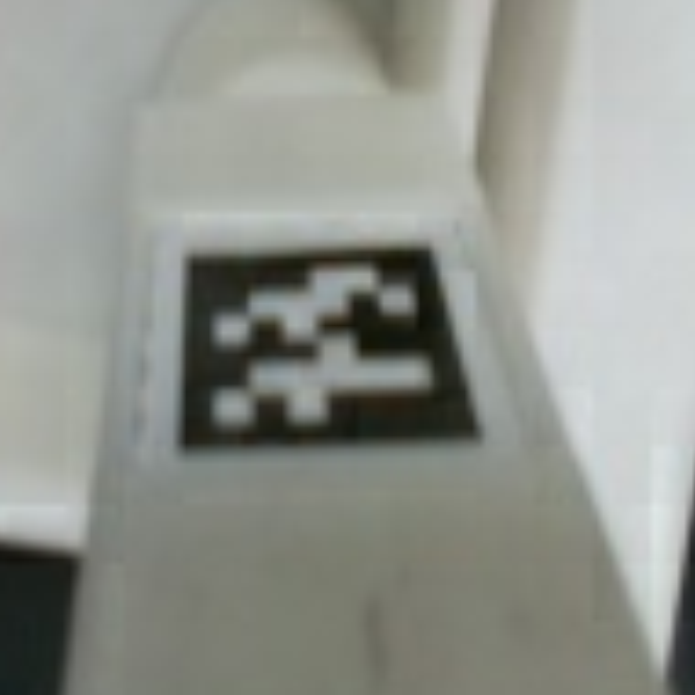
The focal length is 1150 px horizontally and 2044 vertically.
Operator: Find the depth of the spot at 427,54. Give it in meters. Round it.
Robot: roughly 0.13 meters
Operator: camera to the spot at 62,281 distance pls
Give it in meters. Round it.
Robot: roughly 0.14 meters
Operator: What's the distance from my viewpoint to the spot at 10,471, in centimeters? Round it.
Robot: roughly 12 centimeters
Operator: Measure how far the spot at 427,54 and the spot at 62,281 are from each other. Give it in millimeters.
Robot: roughly 50 millimeters
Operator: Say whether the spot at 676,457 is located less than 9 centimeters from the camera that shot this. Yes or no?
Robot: no
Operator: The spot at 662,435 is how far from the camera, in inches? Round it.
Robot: roughly 5 inches
